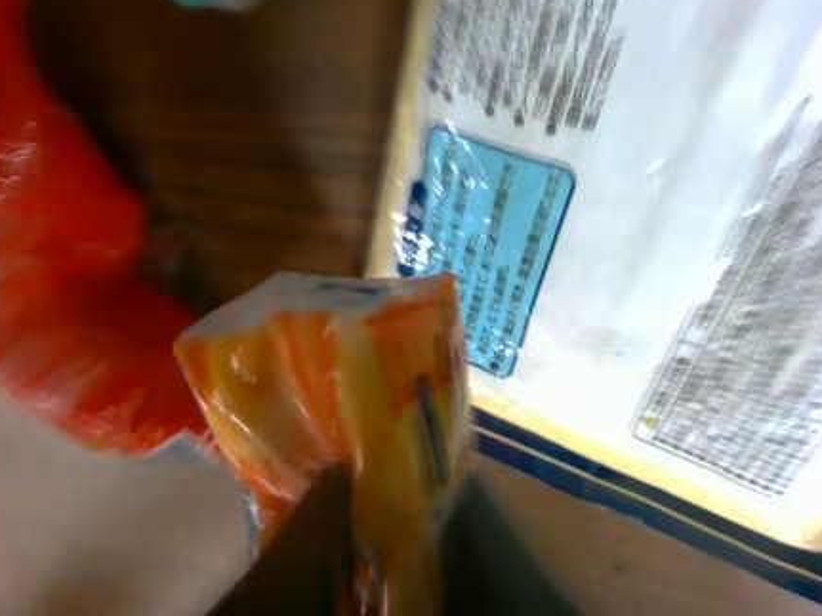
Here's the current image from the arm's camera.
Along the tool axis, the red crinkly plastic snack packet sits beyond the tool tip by 9 centimeters.
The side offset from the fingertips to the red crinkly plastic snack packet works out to 11 centimeters to the left.
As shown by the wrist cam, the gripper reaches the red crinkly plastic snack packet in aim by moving up.
